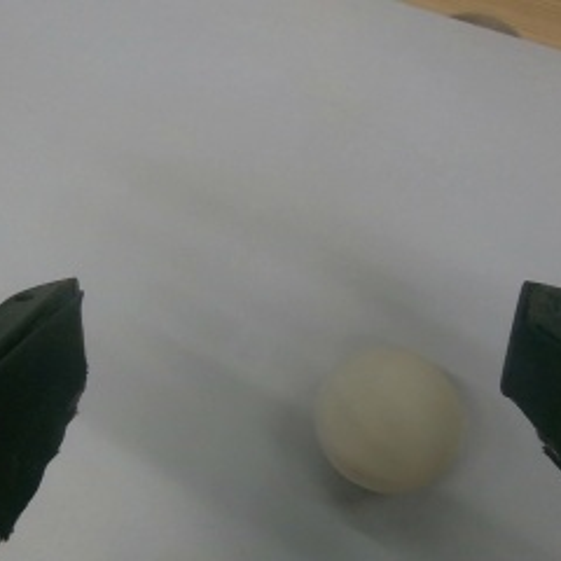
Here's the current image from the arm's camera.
<question>What gripper opening do I need for the white ball? Round it. Write numbers in words.</question>
<answer>four centimetres</answer>
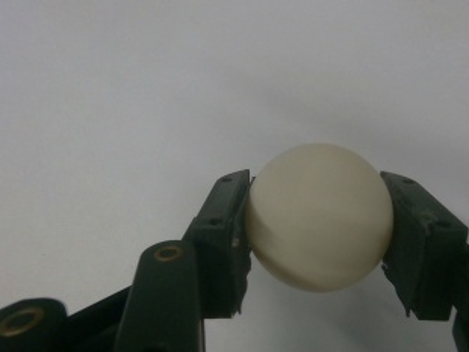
<question>What gripper opening do I need for the ping-pong ball? Round it. Write numbers in words.</question>
<answer>four centimetres</answer>
